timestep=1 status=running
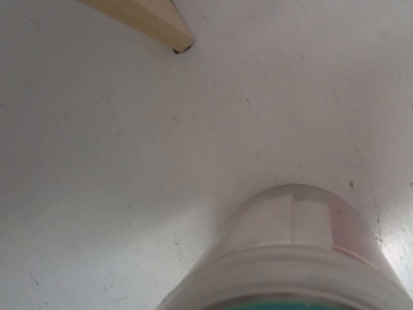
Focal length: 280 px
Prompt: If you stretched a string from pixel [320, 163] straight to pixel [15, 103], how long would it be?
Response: 144 mm

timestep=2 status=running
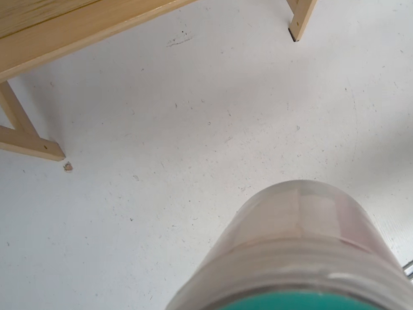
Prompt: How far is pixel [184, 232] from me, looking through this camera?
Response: 378 mm

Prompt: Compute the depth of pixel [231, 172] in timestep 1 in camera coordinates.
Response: 134 mm

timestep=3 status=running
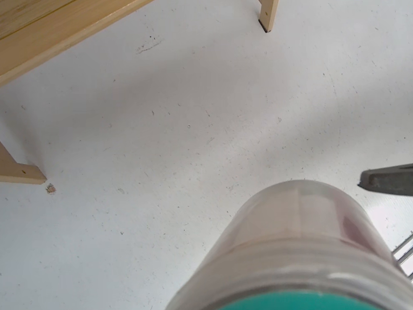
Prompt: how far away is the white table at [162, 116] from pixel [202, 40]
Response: 112 mm

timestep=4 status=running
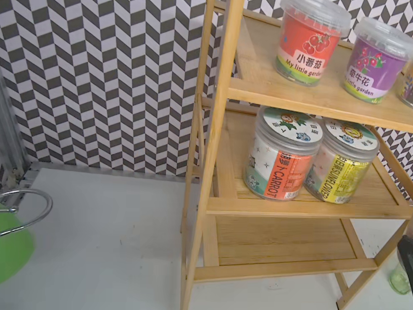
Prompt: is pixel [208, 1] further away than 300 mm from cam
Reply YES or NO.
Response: YES

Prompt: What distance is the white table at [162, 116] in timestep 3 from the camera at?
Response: 395 mm

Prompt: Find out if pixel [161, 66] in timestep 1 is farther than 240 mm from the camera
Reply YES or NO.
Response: NO

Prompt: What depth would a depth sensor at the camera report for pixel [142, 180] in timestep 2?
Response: 388 mm

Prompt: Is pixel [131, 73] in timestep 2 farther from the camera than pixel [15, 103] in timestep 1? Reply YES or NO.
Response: YES

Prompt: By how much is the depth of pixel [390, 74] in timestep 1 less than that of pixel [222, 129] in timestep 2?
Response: 282 mm

